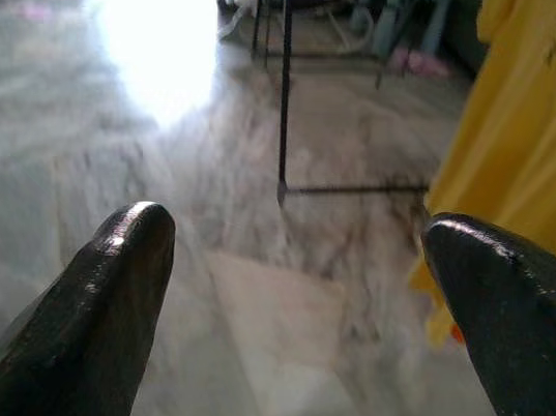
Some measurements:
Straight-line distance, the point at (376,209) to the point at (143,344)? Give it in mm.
1114
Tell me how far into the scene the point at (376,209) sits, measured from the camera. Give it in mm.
1157
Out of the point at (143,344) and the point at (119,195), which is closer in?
point at (143,344)
